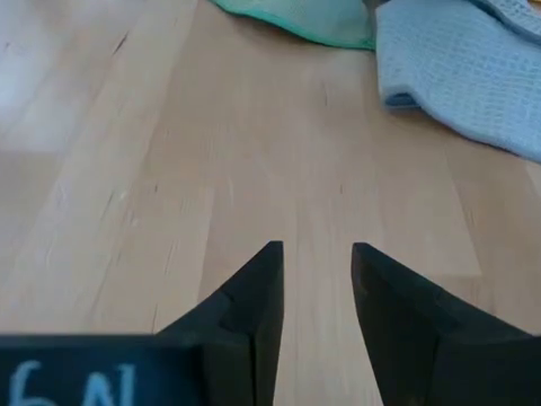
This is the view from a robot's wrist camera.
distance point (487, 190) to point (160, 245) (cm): 18.5
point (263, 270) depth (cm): 8.5
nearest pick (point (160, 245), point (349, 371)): point (349, 371)
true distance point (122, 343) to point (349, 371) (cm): 13.8
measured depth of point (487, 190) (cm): 20.5
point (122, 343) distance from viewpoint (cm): 3.6
